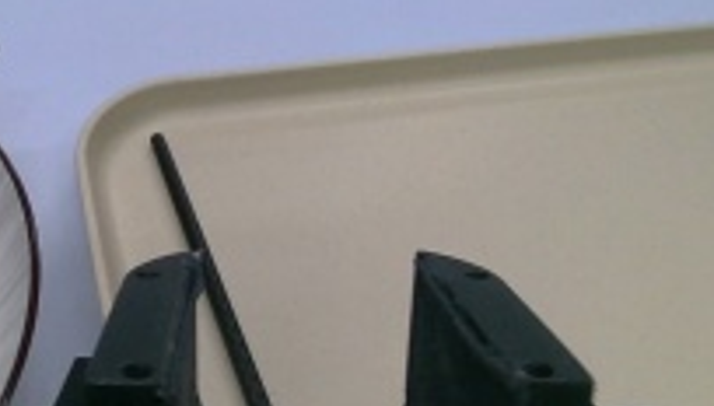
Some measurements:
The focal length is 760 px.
What's the distance to the tray @ (334,351) from the camera position? (Unit: centimetres)
Approximately 19.0 cm.
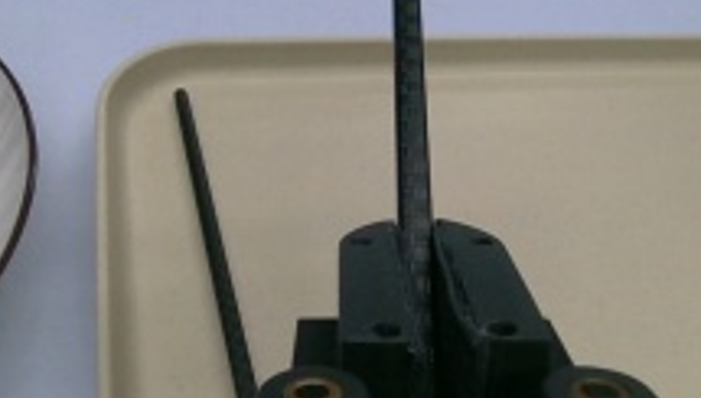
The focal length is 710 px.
What's the distance to the spot at (653,184) from the camera position? (Unit: centimetres)
Approximately 24.7 cm.
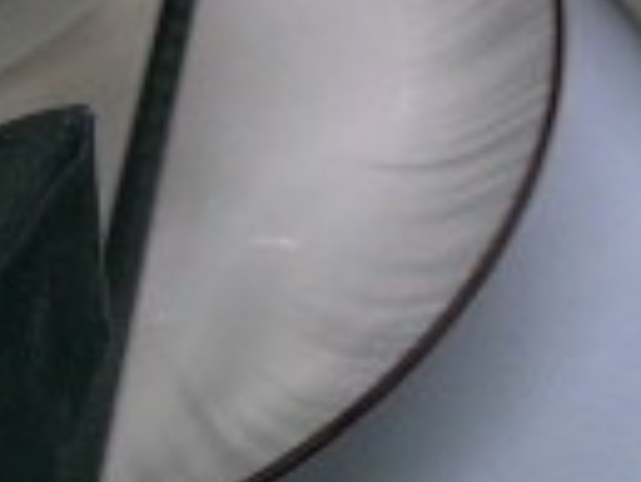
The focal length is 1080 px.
What's the distance to the spot at (171,275) from the camera position? (Unit: centimetres)
Approximately 16.4 cm.
